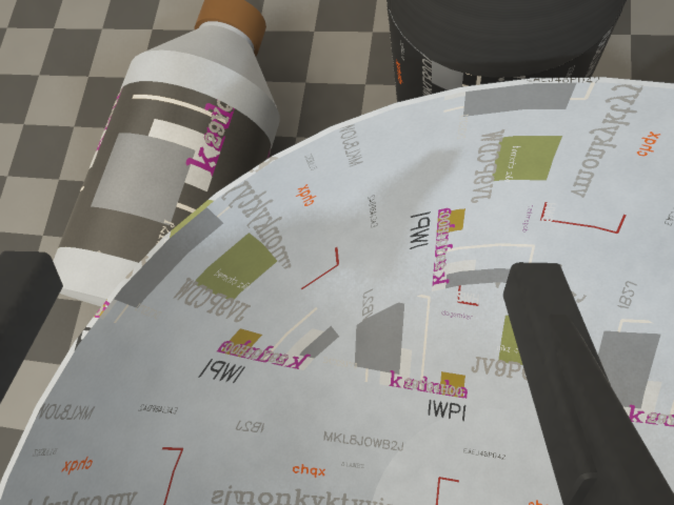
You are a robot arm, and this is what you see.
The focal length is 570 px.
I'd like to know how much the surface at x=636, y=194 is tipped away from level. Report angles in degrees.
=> approx. 77 degrees
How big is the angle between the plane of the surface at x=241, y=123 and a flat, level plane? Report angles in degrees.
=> approx. 58 degrees
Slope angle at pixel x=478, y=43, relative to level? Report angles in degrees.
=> approx. 90 degrees
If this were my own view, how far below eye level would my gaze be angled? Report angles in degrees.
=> approx. 71 degrees
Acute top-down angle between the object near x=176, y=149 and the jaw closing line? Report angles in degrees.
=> approx. 77 degrees
